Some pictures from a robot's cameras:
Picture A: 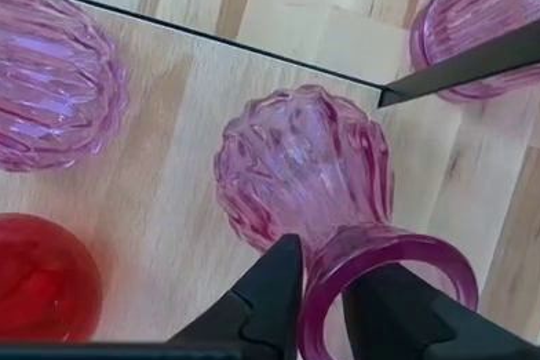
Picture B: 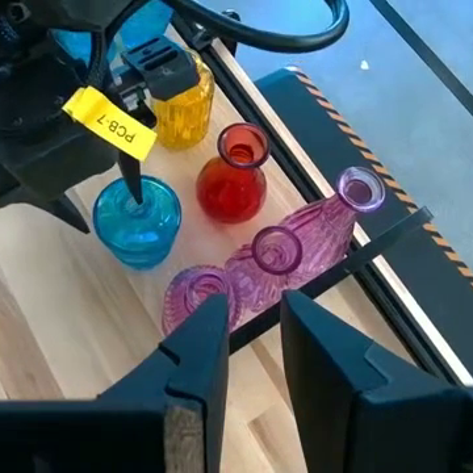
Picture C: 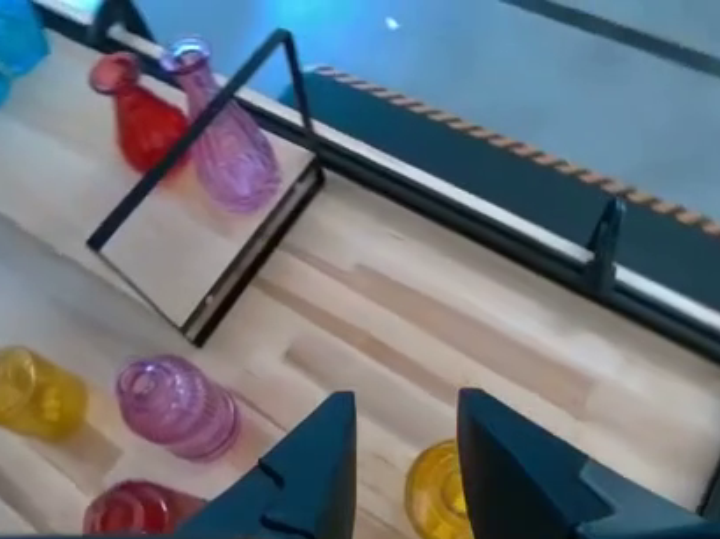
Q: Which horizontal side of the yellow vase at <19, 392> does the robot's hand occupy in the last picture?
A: right
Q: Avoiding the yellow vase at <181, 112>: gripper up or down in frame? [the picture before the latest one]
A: down
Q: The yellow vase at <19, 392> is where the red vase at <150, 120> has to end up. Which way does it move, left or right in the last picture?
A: left
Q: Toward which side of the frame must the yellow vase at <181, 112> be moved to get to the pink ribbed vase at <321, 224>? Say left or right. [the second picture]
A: right
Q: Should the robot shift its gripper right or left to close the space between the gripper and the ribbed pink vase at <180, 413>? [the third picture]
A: left
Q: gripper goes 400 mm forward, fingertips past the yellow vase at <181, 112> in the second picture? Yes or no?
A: Yes.
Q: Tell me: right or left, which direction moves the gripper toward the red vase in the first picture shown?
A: left
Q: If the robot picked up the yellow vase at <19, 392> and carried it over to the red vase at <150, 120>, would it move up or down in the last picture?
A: up
